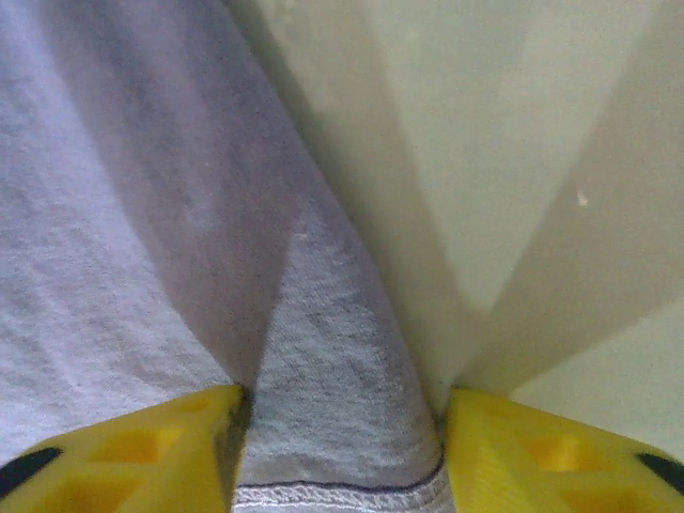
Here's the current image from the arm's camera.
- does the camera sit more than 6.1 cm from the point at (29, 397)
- Yes.
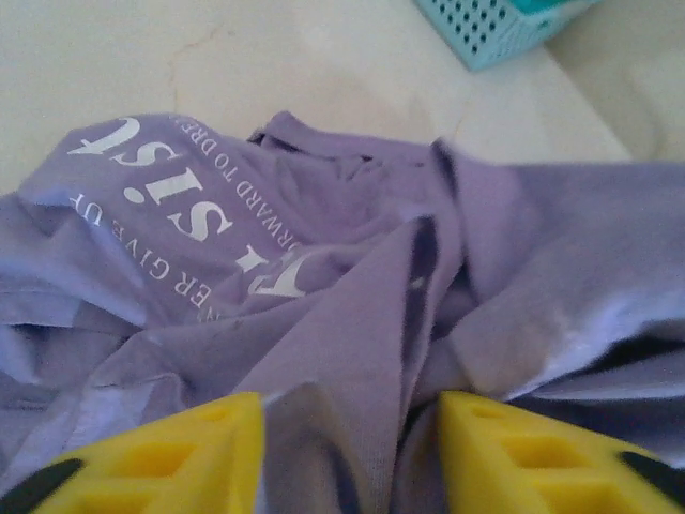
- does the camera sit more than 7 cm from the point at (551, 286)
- Yes.
